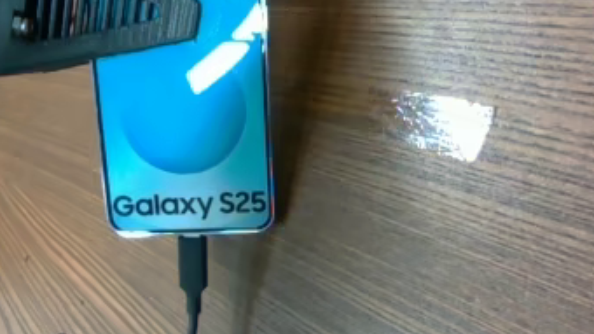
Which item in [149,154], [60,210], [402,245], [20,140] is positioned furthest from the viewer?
[20,140]

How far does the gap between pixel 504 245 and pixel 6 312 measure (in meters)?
0.434

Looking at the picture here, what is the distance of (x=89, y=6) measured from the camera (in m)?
0.199

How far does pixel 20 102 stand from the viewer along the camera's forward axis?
0.471m

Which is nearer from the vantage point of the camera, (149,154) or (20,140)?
(149,154)

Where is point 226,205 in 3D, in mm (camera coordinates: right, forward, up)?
(-28, 222, -15)

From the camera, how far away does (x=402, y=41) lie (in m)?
0.198

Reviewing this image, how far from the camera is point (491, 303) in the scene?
0.555 ft

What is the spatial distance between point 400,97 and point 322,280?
7.4cm

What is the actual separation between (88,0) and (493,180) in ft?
0.491

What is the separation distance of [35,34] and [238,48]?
74mm

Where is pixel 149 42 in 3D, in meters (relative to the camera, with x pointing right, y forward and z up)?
(-0.055, 0.206, 0.046)

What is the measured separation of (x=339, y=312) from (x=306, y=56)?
100mm

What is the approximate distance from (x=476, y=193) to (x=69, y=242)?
29.7 cm

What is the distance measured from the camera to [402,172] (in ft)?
0.636

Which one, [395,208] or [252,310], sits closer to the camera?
[395,208]

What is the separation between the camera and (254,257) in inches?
9.57

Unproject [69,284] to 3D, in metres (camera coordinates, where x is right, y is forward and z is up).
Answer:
(-0.155, 0.375, -0.080)

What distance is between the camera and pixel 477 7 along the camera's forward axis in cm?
17.9

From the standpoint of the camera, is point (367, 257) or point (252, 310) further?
point (252, 310)

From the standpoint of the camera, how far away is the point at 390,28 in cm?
20.2

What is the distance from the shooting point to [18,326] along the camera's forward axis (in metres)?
0.438

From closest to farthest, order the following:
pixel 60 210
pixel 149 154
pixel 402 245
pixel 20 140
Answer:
pixel 402 245 → pixel 149 154 → pixel 60 210 → pixel 20 140
